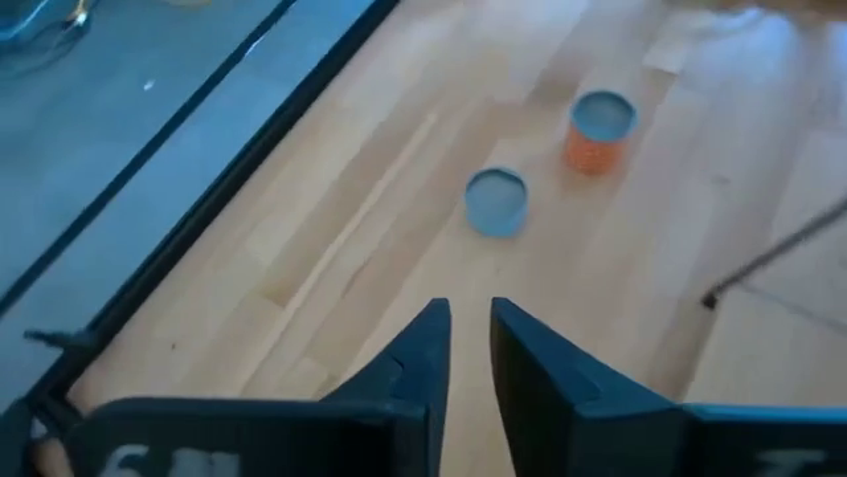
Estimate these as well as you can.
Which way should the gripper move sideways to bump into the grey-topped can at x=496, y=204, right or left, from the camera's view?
right
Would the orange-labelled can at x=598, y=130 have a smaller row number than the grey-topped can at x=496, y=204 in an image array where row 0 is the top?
yes
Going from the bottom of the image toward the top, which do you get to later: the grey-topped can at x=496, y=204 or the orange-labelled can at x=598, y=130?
the orange-labelled can
